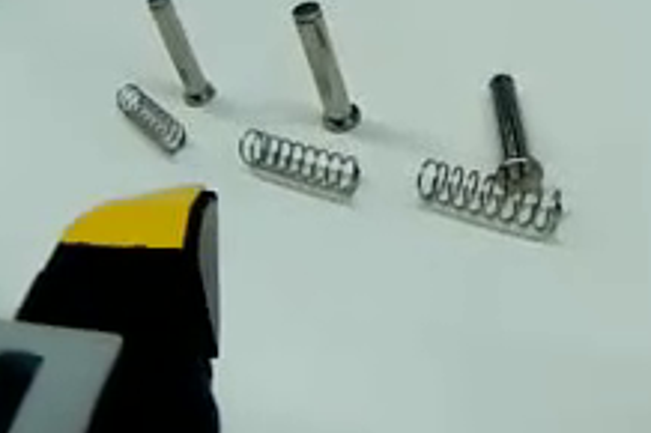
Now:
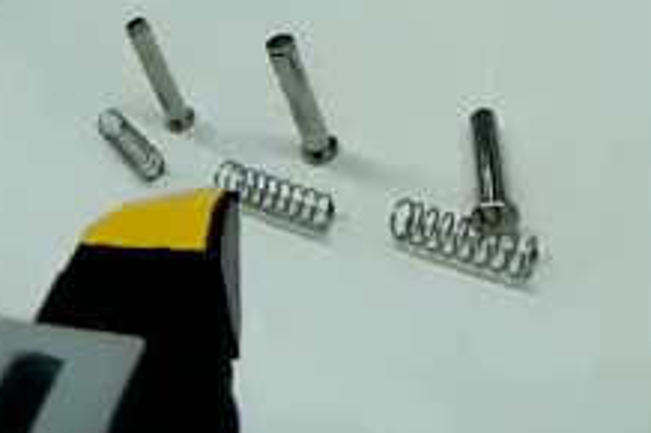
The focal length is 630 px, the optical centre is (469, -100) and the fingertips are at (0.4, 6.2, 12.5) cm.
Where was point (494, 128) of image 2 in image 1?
[512, 92]
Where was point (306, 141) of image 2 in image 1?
[328, 109]
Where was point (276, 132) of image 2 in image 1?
[299, 101]
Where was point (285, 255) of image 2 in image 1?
[307, 220]
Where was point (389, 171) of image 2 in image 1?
[411, 136]
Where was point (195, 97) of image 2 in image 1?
[213, 72]
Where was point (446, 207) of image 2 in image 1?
[471, 166]
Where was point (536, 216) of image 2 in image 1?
[559, 173]
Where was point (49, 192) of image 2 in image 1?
[58, 176]
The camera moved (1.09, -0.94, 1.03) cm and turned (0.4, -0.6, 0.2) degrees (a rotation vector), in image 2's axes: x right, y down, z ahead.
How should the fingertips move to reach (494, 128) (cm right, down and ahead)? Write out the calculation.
Same point in image 1: (512, 92)
Lens distortion: too large to triangulate
Depth by eye ≈ 23.6 cm
Right of the camera ≈ 1.0 cm
Down from the camera ≈ 8.9 cm
From the fingertips = (right, down, depth) − fingertips = (1.0, 8.9, 23.6) − (0.4, 6.2, 12.5) = (0.6, 2.7, 11.1) cm
Would the fingertips close on that exact spot? no
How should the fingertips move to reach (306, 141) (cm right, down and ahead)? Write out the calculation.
Same point in image 1: (328, 109)
Lens distortion: too large to triangulate
Depth by eye ≈ 24.1 cm
Right of the camera ≈ -6.7 cm
Down from the camera ≈ 10.0 cm
From the fingertips = (right, down, depth) − fingertips = (-6.7, 10.0, 24.1) − (0.4, 6.2, 12.5) = (-7.1, 3.8, 11.6) cm
Would the fingertips close on that exact spot? no
